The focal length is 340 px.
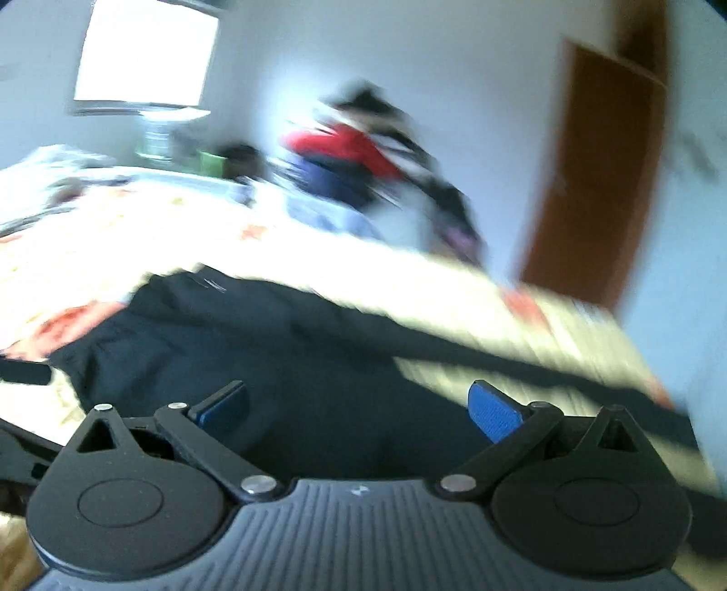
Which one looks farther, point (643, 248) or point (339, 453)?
point (643, 248)

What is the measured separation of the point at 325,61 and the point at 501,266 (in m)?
2.144

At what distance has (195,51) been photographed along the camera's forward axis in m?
1.908

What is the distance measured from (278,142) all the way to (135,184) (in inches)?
69.69

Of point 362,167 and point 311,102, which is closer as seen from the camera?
point 362,167

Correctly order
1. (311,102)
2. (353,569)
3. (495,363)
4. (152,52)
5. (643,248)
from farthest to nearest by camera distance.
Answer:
(311,102) → (152,52) → (643,248) → (495,363) → (353,569)

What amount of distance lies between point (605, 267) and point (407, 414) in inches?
98.03

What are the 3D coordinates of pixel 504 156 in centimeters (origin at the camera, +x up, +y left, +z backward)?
(105.6, -102.1, -209.0)

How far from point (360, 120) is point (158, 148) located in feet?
4.513

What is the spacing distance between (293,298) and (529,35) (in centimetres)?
267.9

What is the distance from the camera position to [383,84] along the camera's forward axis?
2.166m

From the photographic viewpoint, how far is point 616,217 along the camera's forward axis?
1860mm

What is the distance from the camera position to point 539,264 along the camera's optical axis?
2203 mm

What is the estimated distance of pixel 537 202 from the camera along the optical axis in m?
2.093

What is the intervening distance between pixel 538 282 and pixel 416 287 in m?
2.065

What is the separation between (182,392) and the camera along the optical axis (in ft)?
0.796

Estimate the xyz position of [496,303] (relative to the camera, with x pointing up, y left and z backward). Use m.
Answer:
(0.003, -0.241, -0.568)

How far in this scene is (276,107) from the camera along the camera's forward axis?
2498mm

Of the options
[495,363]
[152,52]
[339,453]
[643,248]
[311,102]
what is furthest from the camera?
[311,102]

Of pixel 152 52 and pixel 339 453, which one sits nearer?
pixel 339 453

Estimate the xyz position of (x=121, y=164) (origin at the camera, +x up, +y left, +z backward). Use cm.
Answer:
(96.2, 163.3, -174.1)

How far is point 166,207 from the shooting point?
0.728 metres

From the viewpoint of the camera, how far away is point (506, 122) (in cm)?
199.7
